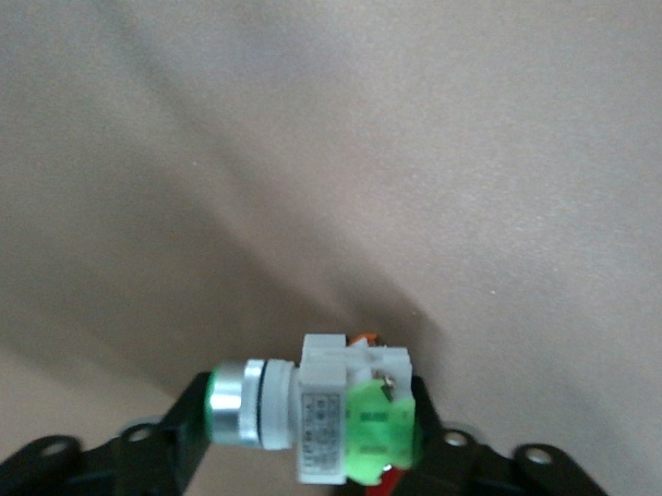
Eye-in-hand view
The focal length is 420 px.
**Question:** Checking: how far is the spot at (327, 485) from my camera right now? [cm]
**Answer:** 16.2 cm

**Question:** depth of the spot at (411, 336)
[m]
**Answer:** 0.140 m

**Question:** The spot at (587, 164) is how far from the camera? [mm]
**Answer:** 126 mm

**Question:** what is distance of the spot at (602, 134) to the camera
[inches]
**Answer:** 4.9 in

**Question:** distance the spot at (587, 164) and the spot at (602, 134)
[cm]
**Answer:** 0.9 cm

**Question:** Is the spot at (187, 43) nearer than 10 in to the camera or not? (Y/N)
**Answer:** Y

